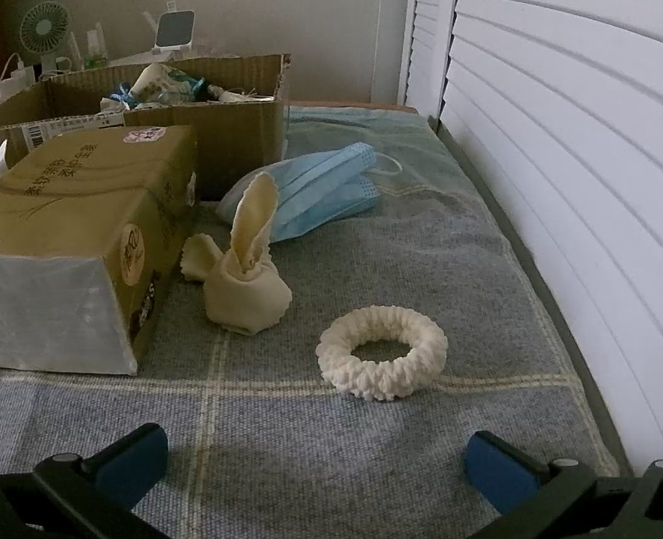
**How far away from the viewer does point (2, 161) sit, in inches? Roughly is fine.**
About 9 in.

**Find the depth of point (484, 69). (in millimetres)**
About 350 mm.

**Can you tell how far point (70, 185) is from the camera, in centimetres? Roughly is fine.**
About 17 cm.

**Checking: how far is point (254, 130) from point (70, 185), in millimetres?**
About 115 mm.

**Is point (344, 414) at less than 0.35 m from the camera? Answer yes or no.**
Yes.

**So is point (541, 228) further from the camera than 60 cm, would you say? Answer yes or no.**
No.

